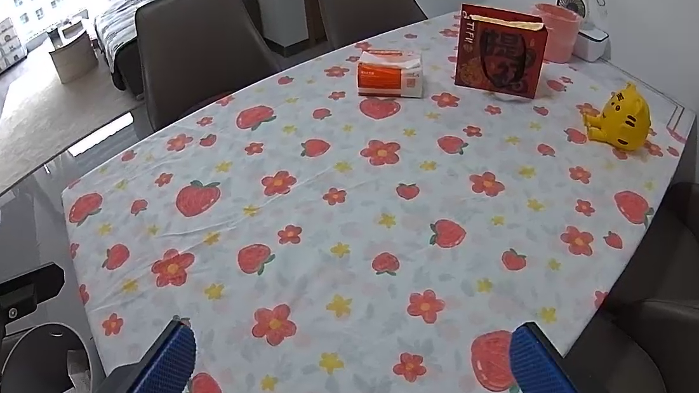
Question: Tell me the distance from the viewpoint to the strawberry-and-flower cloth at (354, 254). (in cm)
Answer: 51.3 centimetres

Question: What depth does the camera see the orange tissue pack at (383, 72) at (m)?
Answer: 0.710 metres

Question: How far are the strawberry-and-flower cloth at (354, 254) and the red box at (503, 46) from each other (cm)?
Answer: 50.9 centimetres

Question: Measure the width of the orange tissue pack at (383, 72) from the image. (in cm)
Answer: 12.7 centimetres

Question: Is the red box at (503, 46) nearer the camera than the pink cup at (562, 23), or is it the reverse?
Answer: The red box

